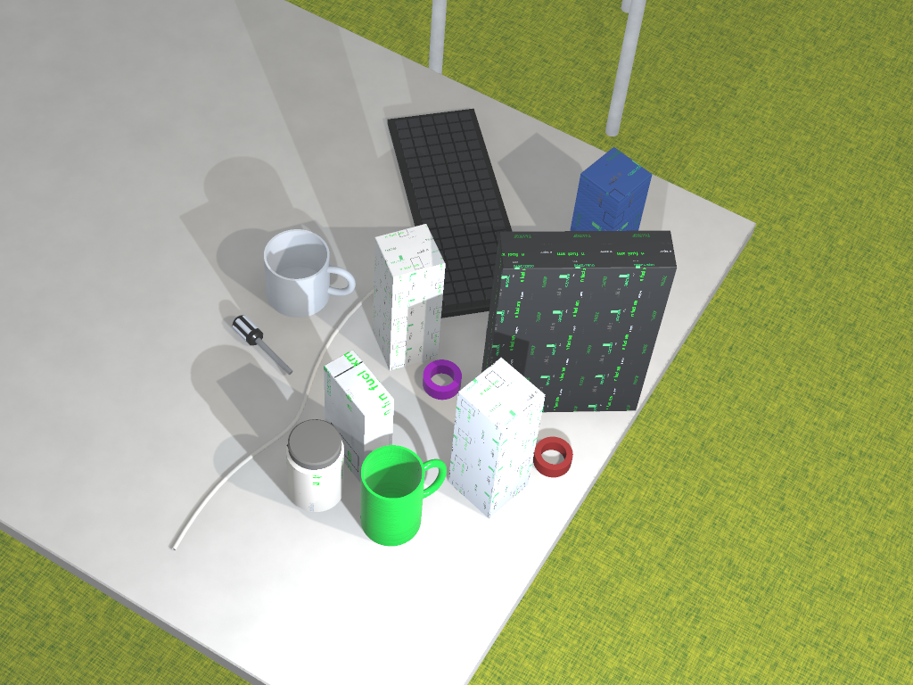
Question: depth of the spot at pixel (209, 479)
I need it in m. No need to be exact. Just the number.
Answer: 1.9

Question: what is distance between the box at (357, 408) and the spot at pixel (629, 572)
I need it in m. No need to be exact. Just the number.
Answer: 1.0

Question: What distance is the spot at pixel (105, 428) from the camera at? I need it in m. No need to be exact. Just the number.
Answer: 1.9

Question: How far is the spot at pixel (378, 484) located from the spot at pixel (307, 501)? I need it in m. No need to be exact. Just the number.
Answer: 0.1

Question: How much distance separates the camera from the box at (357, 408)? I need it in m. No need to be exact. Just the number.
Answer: 1.8

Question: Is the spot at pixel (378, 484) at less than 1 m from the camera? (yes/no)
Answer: no

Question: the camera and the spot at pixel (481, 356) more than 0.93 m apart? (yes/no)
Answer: yes

